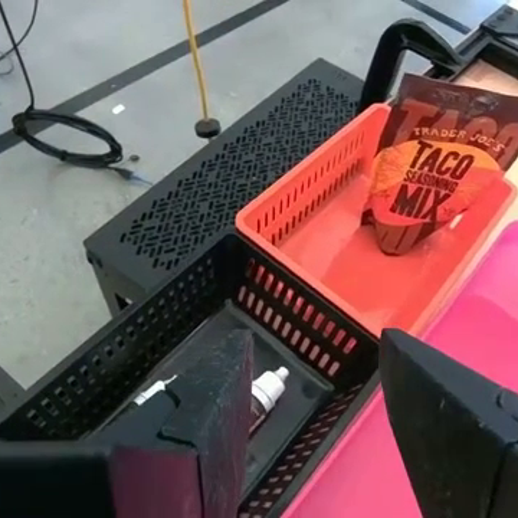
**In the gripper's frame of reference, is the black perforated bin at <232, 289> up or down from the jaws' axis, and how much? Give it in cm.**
5.4 centimeters down

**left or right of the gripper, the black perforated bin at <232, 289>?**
Left

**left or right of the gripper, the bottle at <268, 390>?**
Left

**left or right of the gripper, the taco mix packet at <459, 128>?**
Right

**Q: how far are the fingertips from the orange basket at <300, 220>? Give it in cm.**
About 21.2 centimeters

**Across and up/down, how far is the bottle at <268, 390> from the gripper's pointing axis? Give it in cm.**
1.1 centimeters left, then 9.1 centimeters down

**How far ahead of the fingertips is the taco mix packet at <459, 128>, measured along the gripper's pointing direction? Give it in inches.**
About 6.3 inches

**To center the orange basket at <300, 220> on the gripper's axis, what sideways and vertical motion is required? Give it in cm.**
0.9 centimeters right, then 2.5 centimeters down

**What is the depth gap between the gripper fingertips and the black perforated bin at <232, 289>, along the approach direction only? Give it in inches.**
About 6.3 inches

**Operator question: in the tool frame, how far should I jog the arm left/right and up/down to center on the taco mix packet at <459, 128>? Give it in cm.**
9.0 centimeters right, then 3.9 centimeters up

